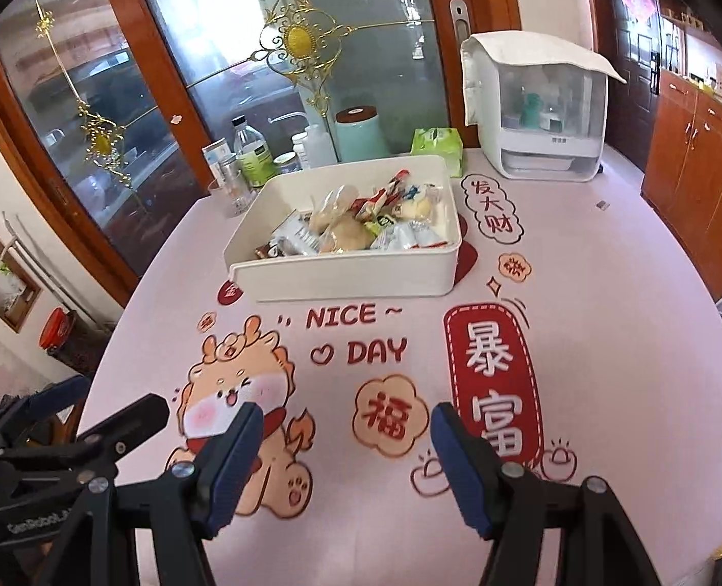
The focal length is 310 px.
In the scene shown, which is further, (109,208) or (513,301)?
(109,208)

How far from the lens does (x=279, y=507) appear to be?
25.5cm

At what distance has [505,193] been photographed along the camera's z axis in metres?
0.523

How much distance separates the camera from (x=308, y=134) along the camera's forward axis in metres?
0.605

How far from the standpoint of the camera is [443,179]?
47.9 centimetres

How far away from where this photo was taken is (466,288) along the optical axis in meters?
0.395

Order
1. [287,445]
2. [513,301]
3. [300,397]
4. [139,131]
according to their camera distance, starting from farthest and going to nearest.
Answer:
[139,131] → [513,301] → [300,397] → [287,445]

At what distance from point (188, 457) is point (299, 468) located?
0.155 metres

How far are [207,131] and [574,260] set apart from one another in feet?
2.798

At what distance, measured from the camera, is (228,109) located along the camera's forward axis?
0.633m

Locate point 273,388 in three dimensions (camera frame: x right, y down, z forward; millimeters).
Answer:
(-106, 114, 354)

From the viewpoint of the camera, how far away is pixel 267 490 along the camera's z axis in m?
0.270

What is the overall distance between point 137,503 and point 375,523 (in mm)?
248

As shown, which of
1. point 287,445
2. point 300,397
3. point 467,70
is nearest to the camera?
point 287,445

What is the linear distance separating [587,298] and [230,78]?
83.5 centimetres

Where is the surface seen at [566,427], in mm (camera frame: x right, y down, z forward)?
(217, 132, 251)

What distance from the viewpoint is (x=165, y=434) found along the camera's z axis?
0.331 metres

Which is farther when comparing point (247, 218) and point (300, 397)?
point (247, 218)

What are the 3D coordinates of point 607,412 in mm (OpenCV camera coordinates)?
(276, 121, 245)

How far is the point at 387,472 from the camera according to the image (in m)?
0.265

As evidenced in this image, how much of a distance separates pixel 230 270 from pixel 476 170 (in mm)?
516

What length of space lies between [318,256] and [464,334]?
0.635ft

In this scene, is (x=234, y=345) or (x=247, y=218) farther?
(x=247, y=218)
